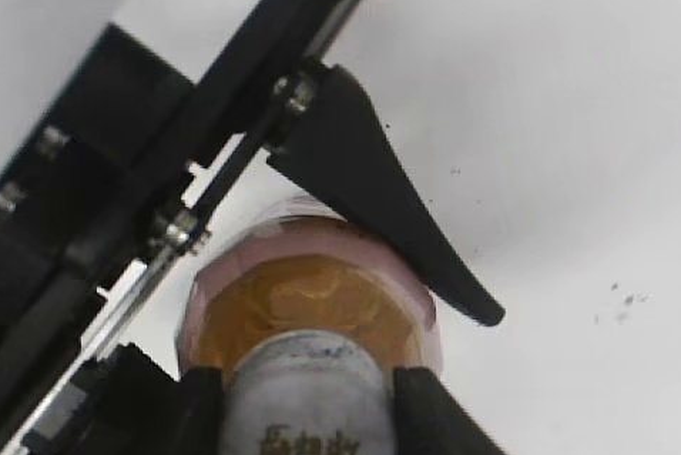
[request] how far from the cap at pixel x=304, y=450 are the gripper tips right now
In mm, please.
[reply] 16mm
